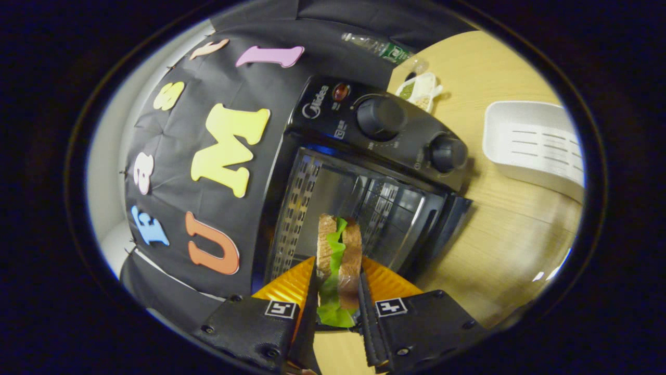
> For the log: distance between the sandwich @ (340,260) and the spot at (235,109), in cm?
69.2
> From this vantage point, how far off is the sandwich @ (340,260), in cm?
11.0
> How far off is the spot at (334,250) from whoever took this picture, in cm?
11.3
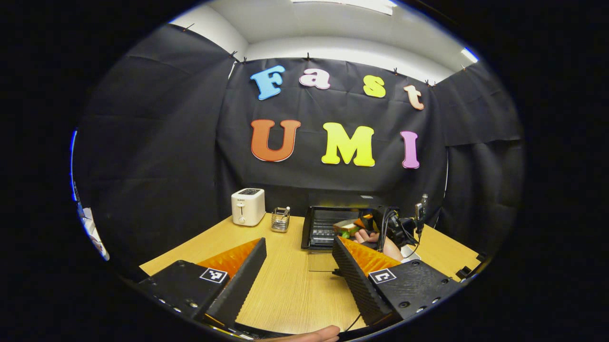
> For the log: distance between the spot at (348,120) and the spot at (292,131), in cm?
36.7
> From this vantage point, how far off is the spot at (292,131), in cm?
89.6
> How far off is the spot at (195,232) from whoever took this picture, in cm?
69.7
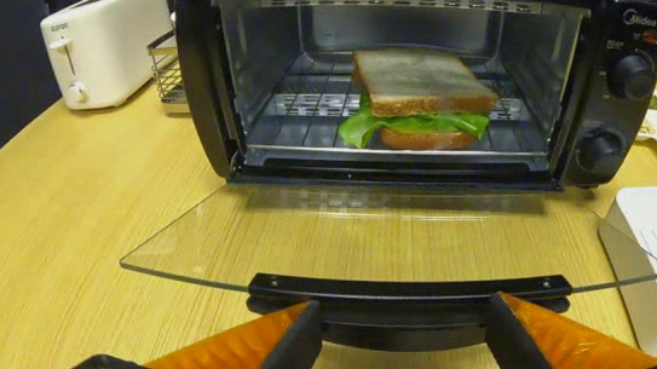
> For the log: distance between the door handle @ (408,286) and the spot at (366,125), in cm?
16.8
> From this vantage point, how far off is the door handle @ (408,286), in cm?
14.8
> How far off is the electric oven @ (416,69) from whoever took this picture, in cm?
30.1
